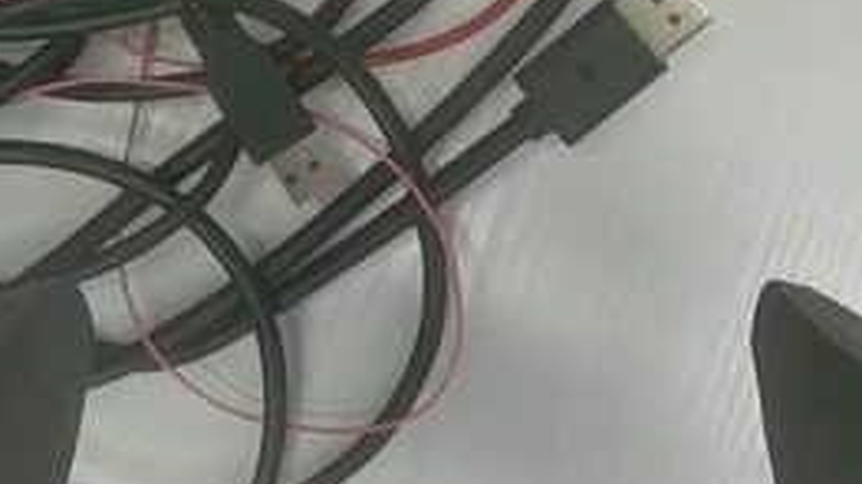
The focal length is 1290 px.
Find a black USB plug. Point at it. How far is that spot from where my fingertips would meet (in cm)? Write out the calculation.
Where the fingertips would meet: pixel (410, 330), depth ~ 14.9 cm
Black USB plug: pixel (610, 54), depth ~ 26.5 cm
Forward = object depth - fingertip depth = 26.5 - 14.9 = 11.6 cm
Right of the fingertips ~ 4.0 cm
Down from the fingertips ~ -4.3 cm
Total distance = sqrt(forward**2 + right**2 + down**2) = sqrt(11.6**2 + 4.0**2 + (-4.3)**2) = 13.0 cm
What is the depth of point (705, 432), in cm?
29.0
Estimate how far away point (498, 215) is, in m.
0.298
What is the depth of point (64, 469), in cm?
14.4
